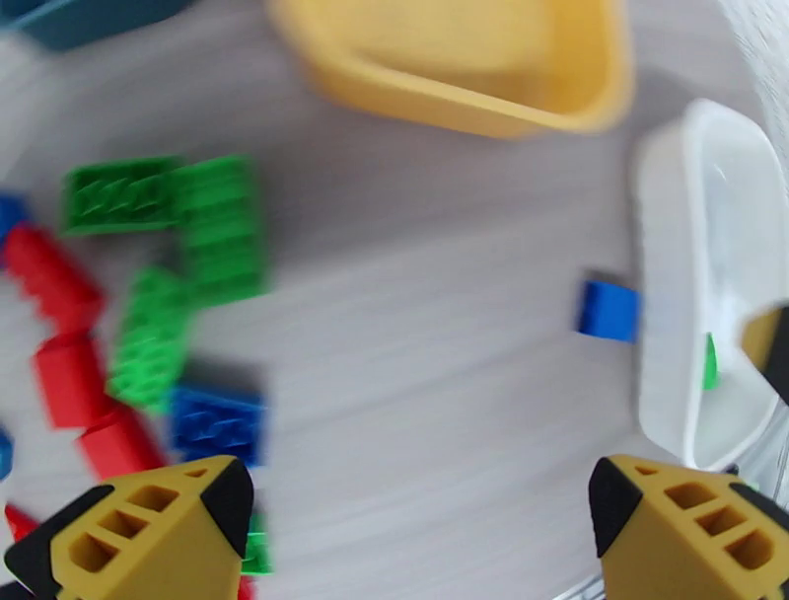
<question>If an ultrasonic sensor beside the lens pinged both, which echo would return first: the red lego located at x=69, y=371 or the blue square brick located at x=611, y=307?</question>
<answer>the red lego</answer>
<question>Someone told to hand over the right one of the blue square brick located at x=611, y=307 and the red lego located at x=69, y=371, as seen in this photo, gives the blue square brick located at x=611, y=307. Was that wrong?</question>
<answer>no</answer>
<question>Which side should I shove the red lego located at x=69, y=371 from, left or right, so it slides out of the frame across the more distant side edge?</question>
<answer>left</answer>
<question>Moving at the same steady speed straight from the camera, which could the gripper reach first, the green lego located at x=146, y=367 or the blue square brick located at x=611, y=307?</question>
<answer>the green lego</answer>
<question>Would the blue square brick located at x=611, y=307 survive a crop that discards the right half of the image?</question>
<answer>no</answer>
